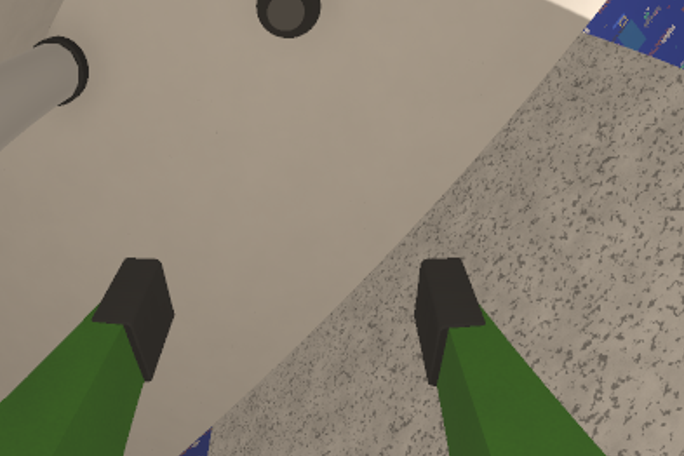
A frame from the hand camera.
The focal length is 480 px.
* **range to the bottle at (288, 6) from gripper tips:** 12 inches.
